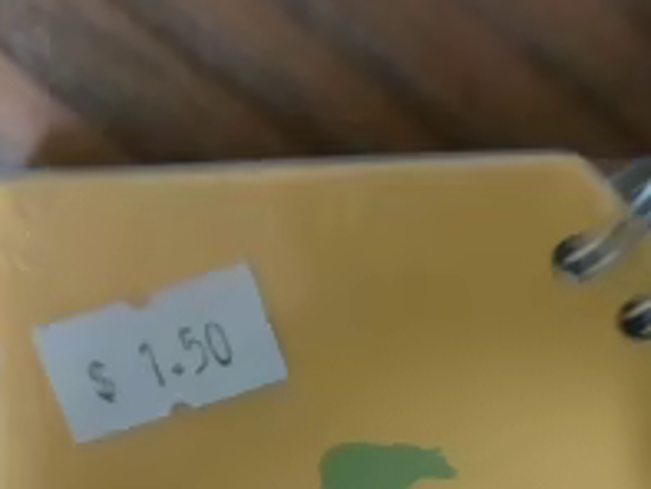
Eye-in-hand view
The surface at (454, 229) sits 3.9 inches from the camera.
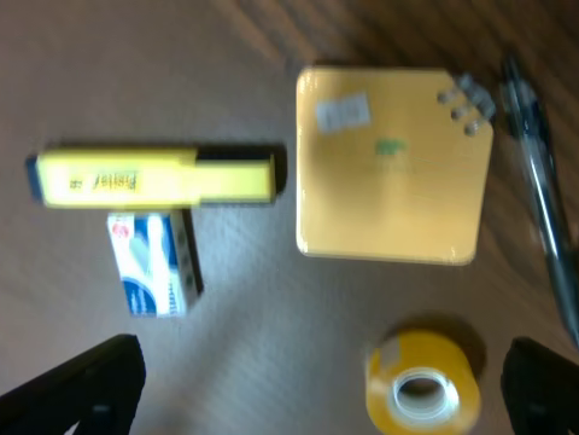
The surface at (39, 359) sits 9.4 inches from the camera.
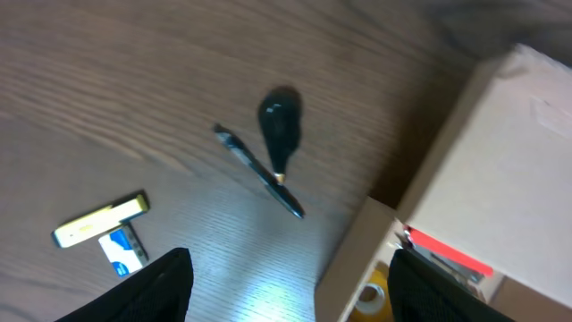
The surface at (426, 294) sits 2.8 inches from the camera.
